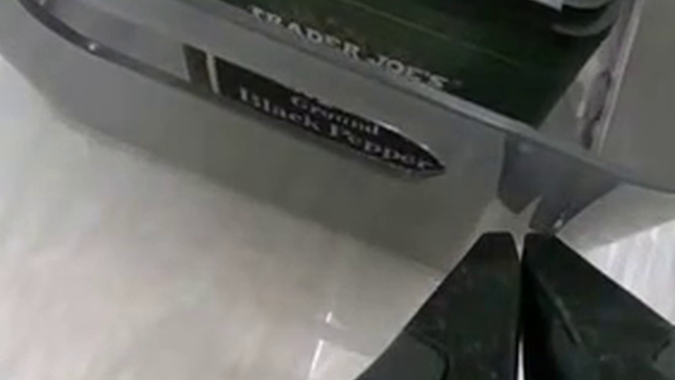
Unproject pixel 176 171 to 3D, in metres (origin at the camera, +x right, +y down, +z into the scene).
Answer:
(-0.031, -0.004, 0.161)

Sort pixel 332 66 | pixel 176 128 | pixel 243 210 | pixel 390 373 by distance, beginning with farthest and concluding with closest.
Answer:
pixel 243 210
pixel 176 128
pixel 332 66
pixel 390 373

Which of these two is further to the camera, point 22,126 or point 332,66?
point 22,126

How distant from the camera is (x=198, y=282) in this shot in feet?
0.506

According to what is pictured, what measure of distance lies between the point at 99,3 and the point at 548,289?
0.063 metres

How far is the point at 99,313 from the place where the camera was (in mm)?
152

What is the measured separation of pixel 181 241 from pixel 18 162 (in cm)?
3.5

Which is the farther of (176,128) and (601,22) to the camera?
(176,128)

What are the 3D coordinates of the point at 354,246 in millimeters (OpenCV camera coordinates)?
(4, 11, 157)

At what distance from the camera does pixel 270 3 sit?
0.098 m

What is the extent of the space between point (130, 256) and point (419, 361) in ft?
0.322

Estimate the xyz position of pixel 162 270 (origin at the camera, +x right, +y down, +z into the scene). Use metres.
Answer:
(-0.032, 0.015, 0.155)

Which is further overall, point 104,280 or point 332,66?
point 104,280

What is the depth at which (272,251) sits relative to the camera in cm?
15.7

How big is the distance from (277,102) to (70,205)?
2.69 inches

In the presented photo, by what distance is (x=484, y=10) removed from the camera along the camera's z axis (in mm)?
84

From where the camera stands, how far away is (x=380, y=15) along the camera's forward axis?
0.301 feet

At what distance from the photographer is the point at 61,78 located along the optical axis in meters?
0.138

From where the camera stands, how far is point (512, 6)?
82mm

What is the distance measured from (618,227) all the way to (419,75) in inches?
1.27

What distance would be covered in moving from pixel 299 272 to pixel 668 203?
0.281ft

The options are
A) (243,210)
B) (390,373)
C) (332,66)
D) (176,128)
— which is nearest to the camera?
(390,373)

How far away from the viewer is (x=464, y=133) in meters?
0.090
